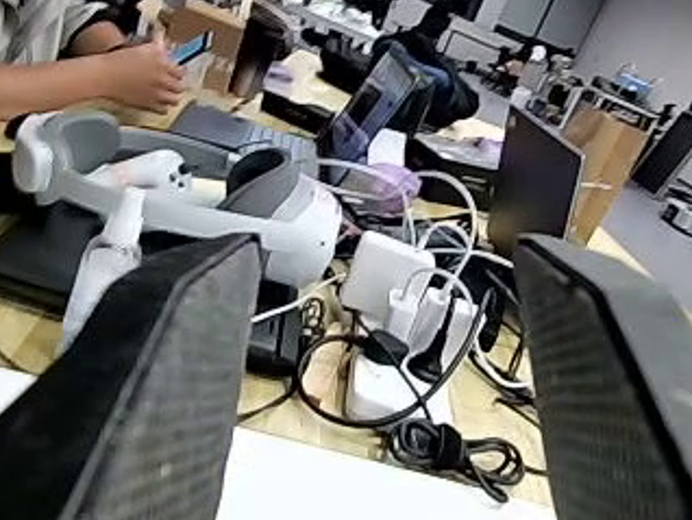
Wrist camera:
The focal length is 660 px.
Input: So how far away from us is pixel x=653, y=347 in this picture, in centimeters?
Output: 6.4
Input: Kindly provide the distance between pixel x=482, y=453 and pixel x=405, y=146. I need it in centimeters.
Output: 76.1
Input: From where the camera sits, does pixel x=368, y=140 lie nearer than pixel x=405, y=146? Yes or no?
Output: yes
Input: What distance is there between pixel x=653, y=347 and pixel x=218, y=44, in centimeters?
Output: 134.8
